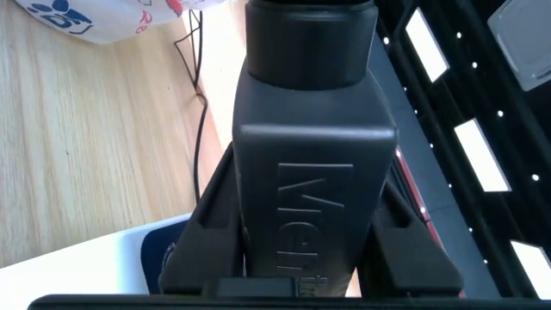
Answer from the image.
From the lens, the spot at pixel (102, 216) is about 8 inches away.
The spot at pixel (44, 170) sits 7 inches from the camera.
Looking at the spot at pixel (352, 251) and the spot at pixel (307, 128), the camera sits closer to the spot at pixel (307, 128).
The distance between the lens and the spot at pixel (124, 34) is 10 inches.
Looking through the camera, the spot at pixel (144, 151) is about 11 inches away.
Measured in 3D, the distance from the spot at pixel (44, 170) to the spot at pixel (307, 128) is 7 inches.
